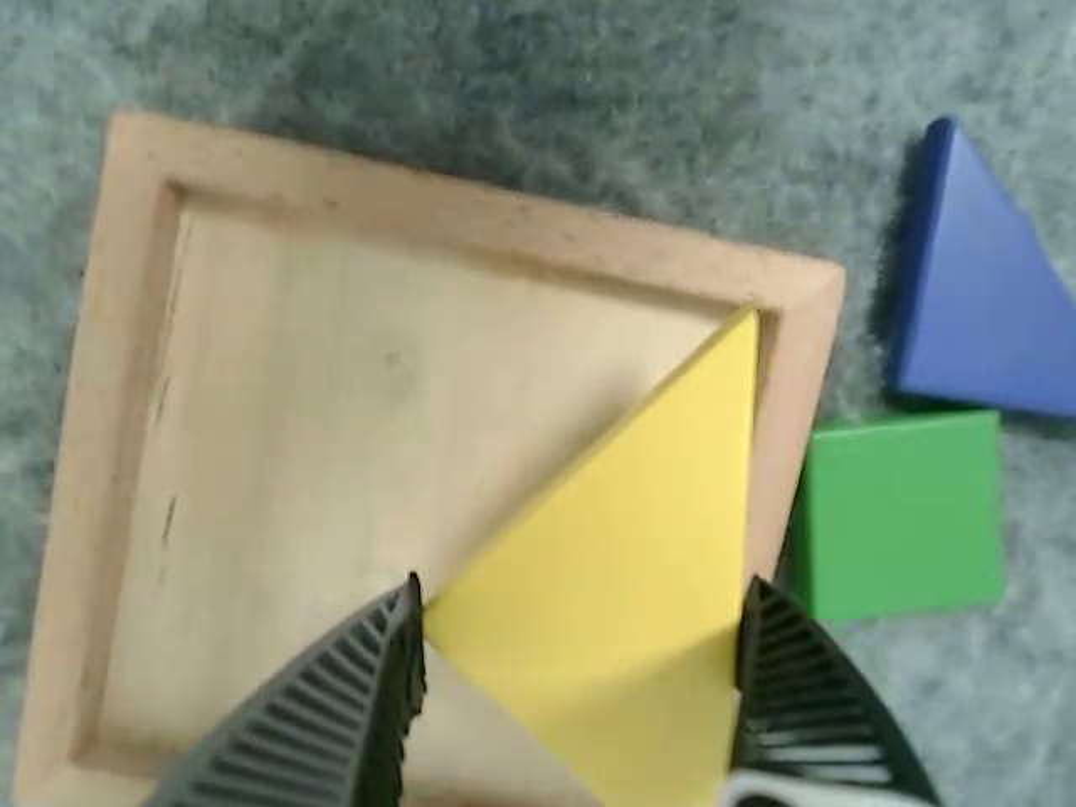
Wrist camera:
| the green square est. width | 3.8cm |
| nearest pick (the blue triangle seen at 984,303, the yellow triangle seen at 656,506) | The yellow triangle |
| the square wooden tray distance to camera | 12.5cm |
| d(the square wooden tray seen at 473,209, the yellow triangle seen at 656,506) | 5.8cm |
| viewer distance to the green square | 14.1cm |
